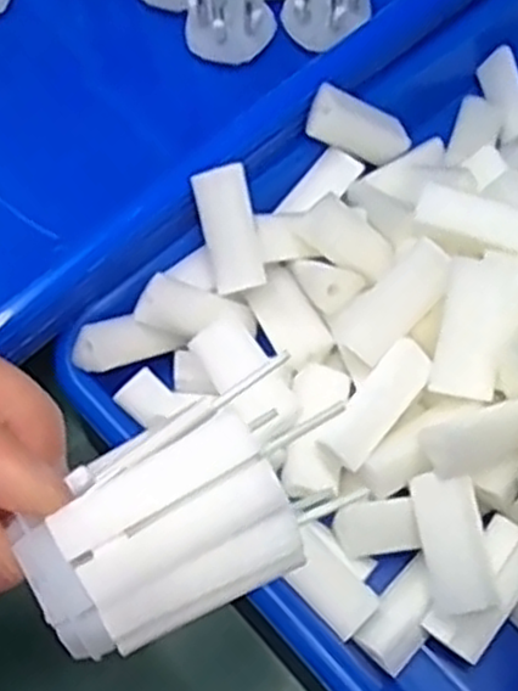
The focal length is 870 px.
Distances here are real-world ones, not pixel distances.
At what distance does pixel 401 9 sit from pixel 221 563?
0.905 feet

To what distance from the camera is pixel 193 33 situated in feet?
1.284

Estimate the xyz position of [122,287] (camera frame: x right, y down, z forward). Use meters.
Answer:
(-0.053, -0.022, 0.339)

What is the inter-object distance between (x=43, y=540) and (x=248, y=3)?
0.901 ft

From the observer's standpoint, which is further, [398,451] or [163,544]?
[398,451]

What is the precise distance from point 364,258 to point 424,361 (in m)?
0.049

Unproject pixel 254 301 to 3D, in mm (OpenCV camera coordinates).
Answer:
(-2, -17, 339)

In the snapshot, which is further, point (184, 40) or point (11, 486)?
point (184, 40)

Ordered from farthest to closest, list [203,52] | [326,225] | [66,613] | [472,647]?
[203,52] > [326,225] > [472,647] > [66,613]

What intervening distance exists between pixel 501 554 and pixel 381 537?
39 mm

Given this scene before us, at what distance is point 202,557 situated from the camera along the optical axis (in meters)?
0.179

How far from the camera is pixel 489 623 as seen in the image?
28.0 cm

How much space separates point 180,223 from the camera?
13.26 inches

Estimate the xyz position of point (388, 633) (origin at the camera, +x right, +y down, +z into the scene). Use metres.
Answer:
(0.042, 0.093, 0.282)

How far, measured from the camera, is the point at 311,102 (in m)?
0.353

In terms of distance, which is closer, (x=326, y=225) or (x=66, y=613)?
(x=66, y=613)

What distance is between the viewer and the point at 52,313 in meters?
0.320

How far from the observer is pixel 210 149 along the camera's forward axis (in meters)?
0.337

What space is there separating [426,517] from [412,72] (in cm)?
20.2

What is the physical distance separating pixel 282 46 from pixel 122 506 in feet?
0.907

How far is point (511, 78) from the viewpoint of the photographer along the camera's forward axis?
0.394 metres

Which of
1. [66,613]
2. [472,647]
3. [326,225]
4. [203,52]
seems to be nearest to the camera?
[66,613]

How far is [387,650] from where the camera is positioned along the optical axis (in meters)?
0.280
